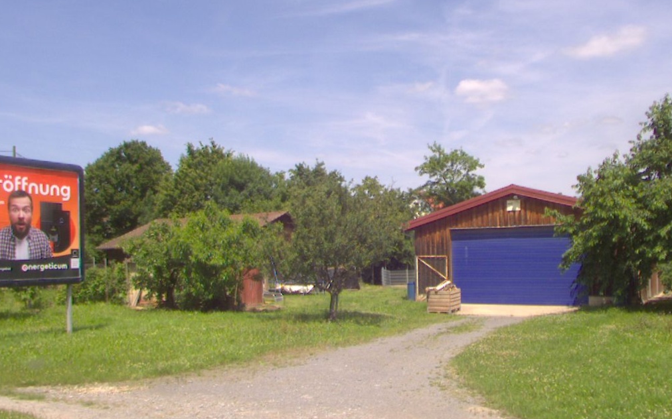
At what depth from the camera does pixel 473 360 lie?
1196cm

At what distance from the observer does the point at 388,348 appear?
15.0 m

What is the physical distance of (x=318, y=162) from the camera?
2674 inches

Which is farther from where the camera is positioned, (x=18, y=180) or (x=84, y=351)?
(x=18, y=180)

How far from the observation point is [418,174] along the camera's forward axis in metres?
60.9

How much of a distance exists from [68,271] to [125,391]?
707 centimetres

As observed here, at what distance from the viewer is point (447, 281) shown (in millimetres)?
29106

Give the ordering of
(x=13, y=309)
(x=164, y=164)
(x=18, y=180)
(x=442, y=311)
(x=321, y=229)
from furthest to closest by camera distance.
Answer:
(x=164, y=164)
(x=442, y=311)
(x=13, y=309)
(x=321, y=229)
(x=18, y=180)

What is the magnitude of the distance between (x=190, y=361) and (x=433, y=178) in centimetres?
4960

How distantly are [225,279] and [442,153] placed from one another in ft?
142

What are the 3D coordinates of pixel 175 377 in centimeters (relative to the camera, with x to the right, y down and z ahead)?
(-280, 283, 1133)

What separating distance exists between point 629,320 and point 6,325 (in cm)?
1776

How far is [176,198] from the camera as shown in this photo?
2223 inches

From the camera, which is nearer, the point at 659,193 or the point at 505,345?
the point at 505,345

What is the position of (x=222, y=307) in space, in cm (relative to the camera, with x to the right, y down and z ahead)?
(-405, 341, 2338)

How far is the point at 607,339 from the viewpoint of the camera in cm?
1394

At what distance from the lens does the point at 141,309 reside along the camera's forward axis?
23245 mm

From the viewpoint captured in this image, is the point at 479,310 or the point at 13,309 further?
the point at 479,310

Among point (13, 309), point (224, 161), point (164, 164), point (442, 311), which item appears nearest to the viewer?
point (13, 309)

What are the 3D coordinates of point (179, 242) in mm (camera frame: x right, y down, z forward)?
(-5020, 1068, 21241)

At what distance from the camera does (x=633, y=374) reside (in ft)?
31.2

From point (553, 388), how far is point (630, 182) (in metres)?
15.2

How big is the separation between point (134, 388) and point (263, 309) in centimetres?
1313
